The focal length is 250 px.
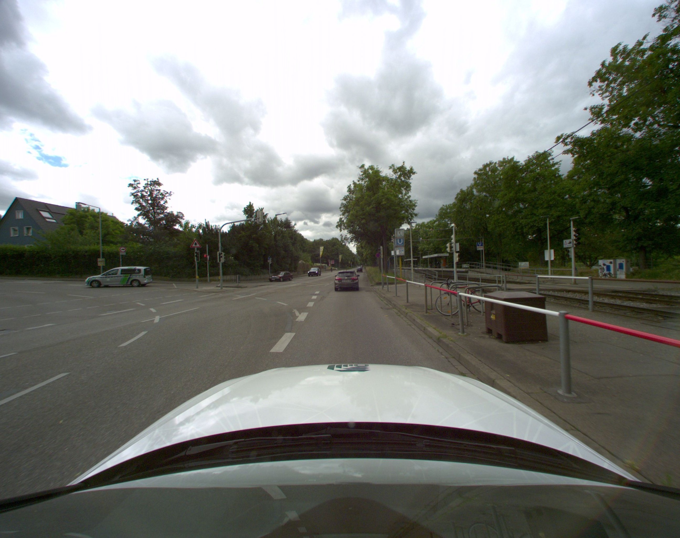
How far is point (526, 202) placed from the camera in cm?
2551

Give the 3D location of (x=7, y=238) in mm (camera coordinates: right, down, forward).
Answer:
(-50457, -4221, 38025)

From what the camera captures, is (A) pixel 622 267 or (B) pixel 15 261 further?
(B) pixel 15 261

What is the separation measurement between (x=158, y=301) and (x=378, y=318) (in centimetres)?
1332

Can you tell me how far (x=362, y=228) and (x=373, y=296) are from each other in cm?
2154

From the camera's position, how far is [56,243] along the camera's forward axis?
30.9 m

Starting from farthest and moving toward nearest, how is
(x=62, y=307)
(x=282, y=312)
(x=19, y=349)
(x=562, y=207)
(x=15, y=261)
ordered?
(x=15, y=261) > (x=562, y=207) > (x=62, y=307) > (x=282, y=312) > (x=19, y=349)

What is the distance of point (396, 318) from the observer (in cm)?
798

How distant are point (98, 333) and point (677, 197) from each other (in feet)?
75.8

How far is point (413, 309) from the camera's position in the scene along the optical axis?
28.6 feet

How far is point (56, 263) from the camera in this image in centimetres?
3129

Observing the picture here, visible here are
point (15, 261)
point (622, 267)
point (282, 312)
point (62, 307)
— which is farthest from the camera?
point (15, 261)

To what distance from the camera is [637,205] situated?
555 inches

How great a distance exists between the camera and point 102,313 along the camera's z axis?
34.6 ft

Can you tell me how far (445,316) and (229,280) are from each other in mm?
30306

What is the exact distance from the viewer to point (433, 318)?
6.93m

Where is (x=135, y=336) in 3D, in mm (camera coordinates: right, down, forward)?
(-5174, 1685, 6300)

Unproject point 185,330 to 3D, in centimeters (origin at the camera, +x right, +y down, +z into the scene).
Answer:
(-430, 167, 687)

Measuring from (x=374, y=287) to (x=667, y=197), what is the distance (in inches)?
684

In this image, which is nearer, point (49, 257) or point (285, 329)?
point (285, 329)

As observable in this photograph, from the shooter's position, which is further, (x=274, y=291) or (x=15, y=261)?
(x=15, y=261)

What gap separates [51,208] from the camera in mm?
40790

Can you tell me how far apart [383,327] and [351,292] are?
10261 mm
